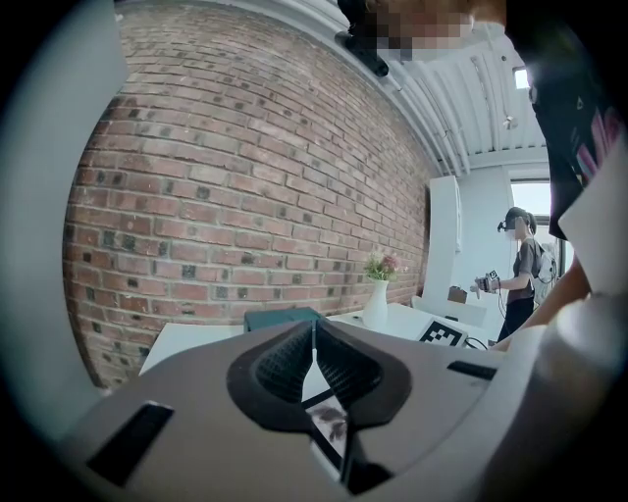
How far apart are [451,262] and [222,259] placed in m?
1.68

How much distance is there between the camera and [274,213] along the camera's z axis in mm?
503

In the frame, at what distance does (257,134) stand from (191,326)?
27.09 inches

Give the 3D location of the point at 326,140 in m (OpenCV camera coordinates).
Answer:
(0.055, -0.508, 0.605)

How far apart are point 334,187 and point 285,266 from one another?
0.41m

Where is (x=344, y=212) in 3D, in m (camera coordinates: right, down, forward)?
(0.145, -0.175, 0.690)

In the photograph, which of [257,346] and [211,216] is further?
[211,216]

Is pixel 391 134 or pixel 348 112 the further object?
pixel 391 134

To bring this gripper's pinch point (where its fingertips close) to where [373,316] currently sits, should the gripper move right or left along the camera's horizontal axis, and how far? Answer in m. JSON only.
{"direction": "right", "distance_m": 0.242}

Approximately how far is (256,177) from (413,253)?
1358 mm

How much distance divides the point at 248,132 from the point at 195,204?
0.31 m

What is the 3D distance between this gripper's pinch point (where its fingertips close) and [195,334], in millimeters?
456

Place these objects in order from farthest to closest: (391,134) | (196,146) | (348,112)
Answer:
(391,134) > (348,112) > (196,146)

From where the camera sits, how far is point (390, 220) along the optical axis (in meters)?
0.93

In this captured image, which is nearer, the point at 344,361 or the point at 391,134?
the point at 344,361

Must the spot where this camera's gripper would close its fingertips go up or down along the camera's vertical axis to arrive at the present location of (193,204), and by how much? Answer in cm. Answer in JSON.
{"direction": "up", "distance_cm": 18.5}

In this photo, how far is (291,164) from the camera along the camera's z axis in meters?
0.53

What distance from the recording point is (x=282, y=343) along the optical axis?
0.228ft

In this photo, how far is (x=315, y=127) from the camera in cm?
56.8

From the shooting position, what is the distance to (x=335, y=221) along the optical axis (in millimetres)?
660

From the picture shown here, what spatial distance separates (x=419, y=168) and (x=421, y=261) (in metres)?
1.00

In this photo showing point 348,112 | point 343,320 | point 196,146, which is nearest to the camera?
point 196,146

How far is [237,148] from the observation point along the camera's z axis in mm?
411

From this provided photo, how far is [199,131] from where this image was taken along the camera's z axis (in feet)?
1.09

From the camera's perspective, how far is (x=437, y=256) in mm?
1197

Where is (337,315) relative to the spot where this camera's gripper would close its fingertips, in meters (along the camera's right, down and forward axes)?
(0.105, 0.281, 0.593)

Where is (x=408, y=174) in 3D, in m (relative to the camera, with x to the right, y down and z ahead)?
(0.835, -0.665, 1.108)
